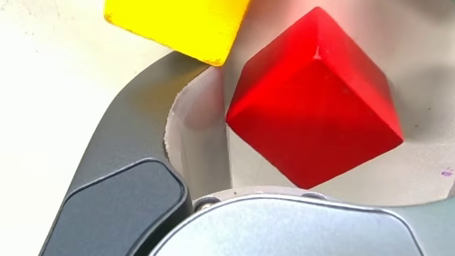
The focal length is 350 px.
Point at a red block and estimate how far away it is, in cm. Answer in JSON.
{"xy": [311, 106], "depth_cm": 10.7}
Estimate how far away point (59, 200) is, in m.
0.245
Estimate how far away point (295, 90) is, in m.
0.106
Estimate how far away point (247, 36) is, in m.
0.144
